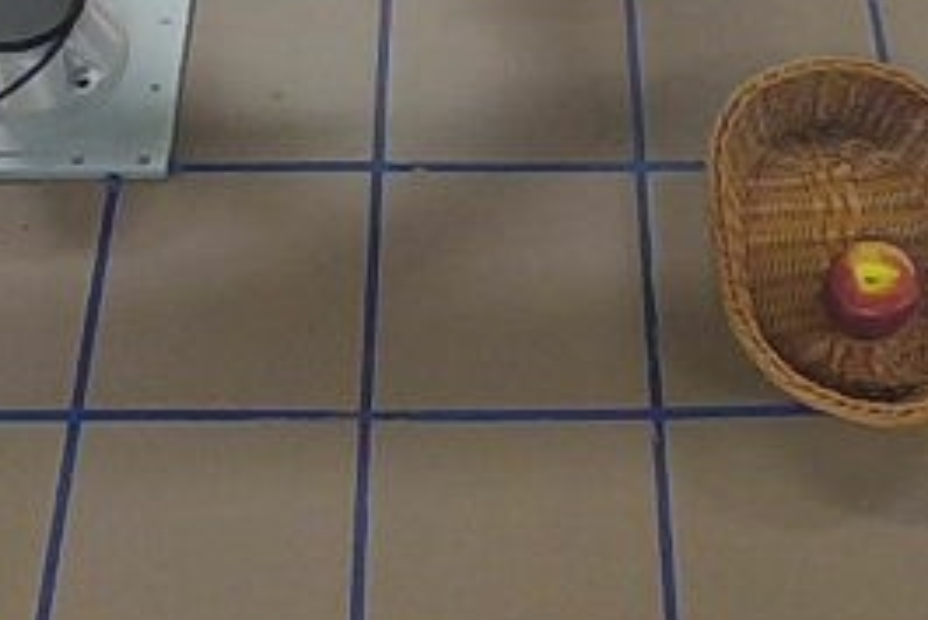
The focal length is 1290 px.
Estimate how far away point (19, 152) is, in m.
1.180
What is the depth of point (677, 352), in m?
1.088
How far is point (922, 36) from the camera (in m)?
1.251
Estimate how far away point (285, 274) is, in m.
1.127
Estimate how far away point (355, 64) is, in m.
1.233
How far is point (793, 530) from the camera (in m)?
1.010
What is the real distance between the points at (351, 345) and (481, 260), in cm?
13.6
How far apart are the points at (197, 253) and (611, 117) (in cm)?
39.7
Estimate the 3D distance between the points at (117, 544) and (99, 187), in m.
0.334
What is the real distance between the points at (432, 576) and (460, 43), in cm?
51.3
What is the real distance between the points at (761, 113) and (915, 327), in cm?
23.0
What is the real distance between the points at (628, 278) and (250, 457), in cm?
35.2
